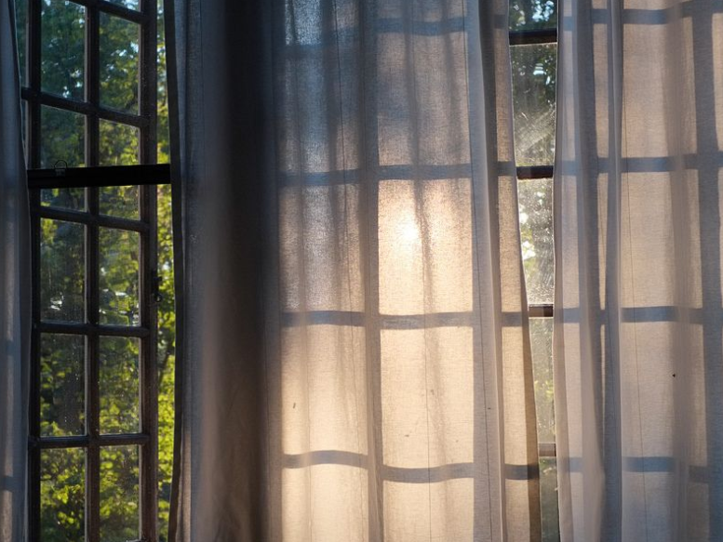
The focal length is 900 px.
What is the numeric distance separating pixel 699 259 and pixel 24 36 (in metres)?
2.05

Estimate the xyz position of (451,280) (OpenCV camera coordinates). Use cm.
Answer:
(23, 2, 233)

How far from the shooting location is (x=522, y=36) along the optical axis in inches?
97.1

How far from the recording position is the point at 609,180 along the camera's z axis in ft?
7.45

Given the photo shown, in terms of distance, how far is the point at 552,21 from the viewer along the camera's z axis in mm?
2473

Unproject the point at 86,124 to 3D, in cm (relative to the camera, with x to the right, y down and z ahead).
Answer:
(-84, -45, 273)

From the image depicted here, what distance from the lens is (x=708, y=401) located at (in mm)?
2208

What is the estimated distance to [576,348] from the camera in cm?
228

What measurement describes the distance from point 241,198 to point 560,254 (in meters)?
0.87

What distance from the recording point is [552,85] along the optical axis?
2.47 metres

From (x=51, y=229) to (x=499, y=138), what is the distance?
1361mm

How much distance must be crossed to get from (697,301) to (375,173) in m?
0.87

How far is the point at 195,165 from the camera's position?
2.49 metres

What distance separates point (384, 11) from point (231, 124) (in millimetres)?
514

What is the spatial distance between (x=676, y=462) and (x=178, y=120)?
160 cm

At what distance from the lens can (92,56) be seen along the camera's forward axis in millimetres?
2748

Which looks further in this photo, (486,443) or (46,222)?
(46,222)

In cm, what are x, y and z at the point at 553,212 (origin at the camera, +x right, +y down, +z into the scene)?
(49, -15, 233)

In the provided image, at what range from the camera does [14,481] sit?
2.49 meters
